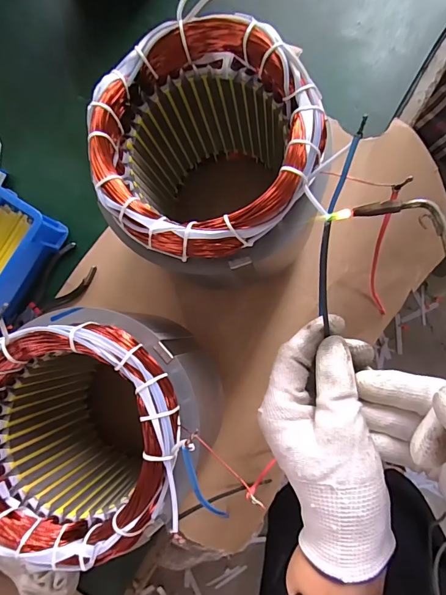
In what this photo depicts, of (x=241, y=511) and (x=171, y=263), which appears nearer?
(x=171, y=263)

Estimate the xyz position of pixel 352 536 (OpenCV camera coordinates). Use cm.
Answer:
(6.6, 12.1, 19.8)

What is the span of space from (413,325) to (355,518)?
40.61 inches

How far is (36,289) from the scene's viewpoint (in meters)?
0.404

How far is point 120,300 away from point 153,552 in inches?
9.79

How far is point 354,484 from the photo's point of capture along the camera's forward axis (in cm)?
19.8

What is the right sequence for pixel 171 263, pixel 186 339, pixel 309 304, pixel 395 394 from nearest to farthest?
pixel 395 394 < pixel 171 263 < pixel 186 339 < pixel 309 304

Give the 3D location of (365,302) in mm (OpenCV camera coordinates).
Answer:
(148, 5, 404)

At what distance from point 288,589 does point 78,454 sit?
7.31 inches

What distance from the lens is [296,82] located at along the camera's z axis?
0.218 meters

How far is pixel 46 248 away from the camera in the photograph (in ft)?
1.294

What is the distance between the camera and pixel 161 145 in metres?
0.301

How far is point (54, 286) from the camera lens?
41.5 cm

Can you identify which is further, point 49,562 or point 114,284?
point 114,284

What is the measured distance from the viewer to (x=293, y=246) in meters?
0.355

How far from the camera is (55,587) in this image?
1.123 ft

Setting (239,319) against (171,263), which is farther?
(239,319)

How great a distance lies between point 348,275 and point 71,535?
0.993 feet

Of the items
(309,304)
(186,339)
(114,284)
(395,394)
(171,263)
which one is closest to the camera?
(395,394)

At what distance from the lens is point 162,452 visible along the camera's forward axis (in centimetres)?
21.1

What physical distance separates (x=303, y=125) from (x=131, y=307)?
0.826ft

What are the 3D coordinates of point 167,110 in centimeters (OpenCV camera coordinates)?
(-3.9, -13.2, 27.6)

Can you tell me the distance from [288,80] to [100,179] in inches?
4.75
